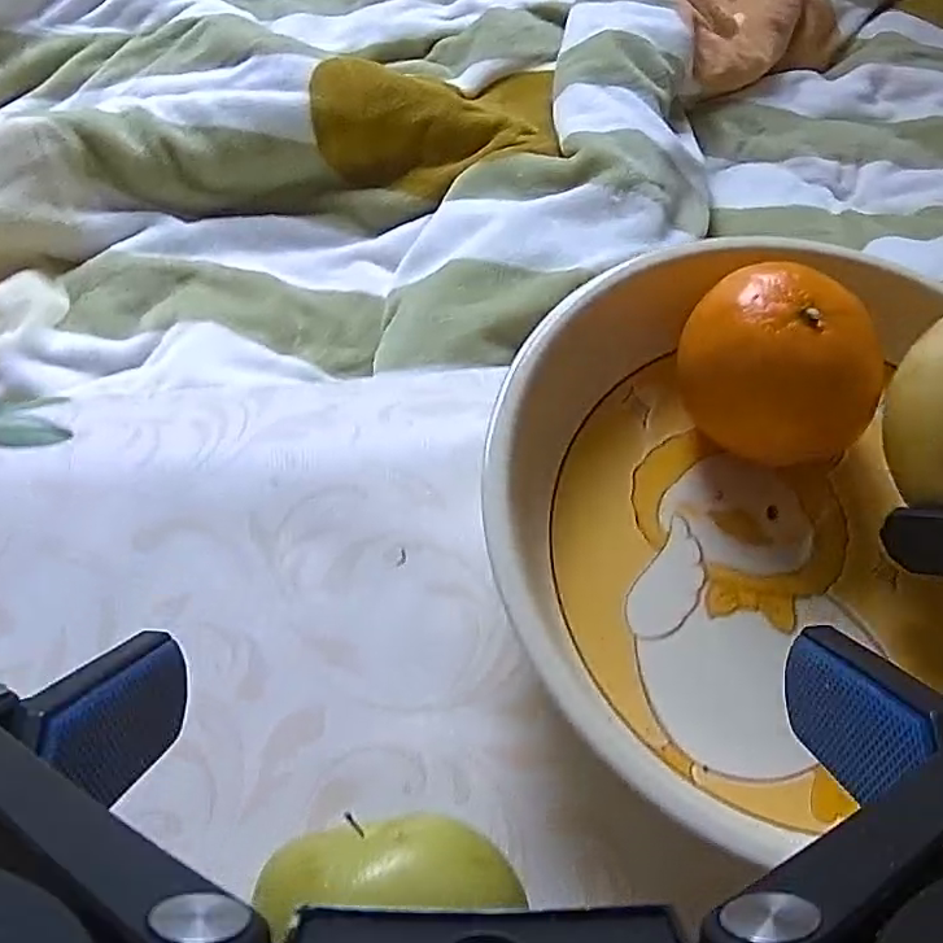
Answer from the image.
<question>Which is the closer of the two, the bowl or the green apple at (415, 858)? Answer in JSON.</question>
<answer>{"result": "green apple"}</answer>
<question>Tell me the distance from the camera to the orange at (782, 372). Report lengths in mm. Answer in JSON.</question>
<answer>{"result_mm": 239}</answer>
<question>Would you mind estimating how wide the orange at (782, 372) is in mm? Answer in JSON.</question>
<answer>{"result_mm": 56}</answer>
